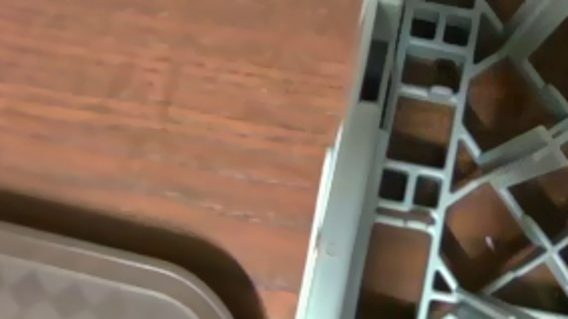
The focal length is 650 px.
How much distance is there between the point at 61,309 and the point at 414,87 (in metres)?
0.17

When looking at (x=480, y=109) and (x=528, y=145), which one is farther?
(x=480, y=109)

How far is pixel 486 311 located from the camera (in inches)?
8.08

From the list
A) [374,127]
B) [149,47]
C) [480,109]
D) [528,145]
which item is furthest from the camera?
[149,47]

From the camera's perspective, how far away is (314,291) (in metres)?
0.17

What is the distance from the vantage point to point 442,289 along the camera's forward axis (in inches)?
9.89

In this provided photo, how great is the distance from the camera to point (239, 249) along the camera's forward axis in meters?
0.27

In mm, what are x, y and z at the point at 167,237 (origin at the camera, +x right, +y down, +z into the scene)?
(-47, 32, 275)

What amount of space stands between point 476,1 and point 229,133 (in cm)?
11.6

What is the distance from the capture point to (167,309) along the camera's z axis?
0.884 ft

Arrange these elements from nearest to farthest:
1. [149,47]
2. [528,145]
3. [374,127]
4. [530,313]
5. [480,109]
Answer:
[374,127]
[528,145]
[530,313]
[480,109]
[149,47]

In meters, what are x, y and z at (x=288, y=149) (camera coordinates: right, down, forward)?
(0.003, -0.004, 0.275)

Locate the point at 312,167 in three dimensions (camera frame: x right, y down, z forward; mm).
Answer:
(13, 3, 273)

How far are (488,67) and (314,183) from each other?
86mm

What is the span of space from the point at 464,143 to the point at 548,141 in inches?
2.87

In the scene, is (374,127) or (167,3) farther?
(167,3)

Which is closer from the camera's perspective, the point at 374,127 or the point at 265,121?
the point at 374,127

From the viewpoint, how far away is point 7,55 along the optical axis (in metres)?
0.29

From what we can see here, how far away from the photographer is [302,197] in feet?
0.89

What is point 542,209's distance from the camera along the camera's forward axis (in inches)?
10.17

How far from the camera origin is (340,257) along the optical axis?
170mm

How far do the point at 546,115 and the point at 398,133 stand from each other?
0.06 meters

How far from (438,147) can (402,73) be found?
34 millimetres
